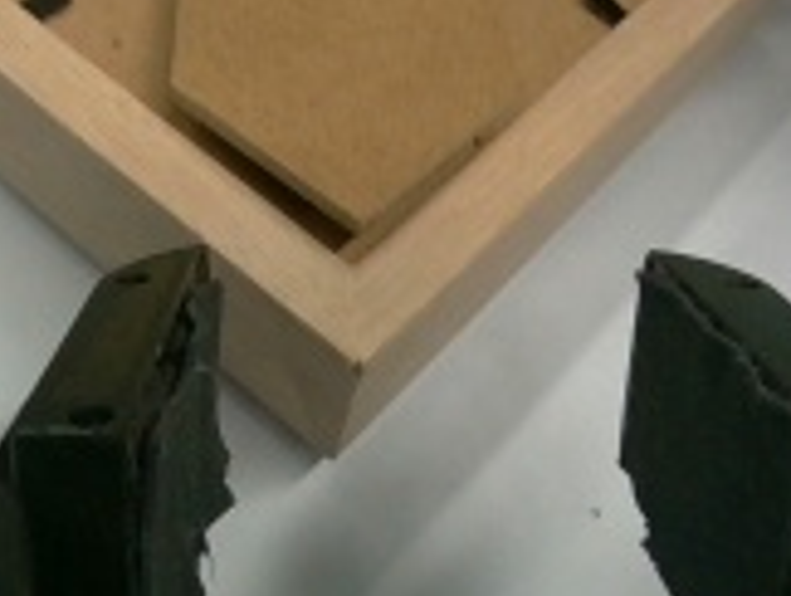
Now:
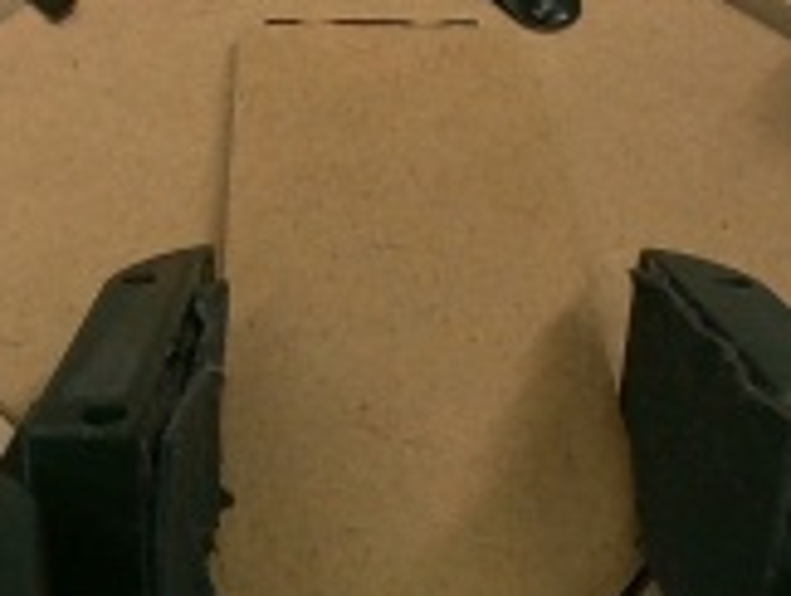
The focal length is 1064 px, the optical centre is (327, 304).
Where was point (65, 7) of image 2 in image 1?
out of view
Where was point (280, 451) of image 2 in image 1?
[228, 21]
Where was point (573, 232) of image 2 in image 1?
out of view
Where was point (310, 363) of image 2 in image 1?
out of view
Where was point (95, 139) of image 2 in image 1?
out of view
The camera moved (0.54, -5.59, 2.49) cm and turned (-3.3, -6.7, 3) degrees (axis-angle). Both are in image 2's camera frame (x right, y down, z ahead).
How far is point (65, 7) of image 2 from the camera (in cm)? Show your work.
Same point in image 1: out of view, so can't triangulate
Depth: about 13.7 cm
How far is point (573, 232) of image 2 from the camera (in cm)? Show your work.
Same point in image 1: out of view, so can't triangulate
Depth: about 10.5 cm
